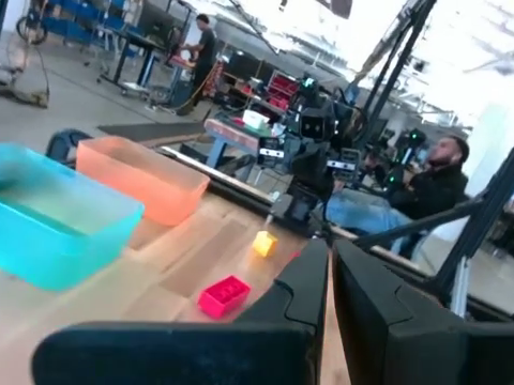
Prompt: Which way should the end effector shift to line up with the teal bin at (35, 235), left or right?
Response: left

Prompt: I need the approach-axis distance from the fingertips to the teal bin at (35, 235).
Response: approximately 7.0in

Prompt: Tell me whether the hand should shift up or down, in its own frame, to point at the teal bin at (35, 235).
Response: down

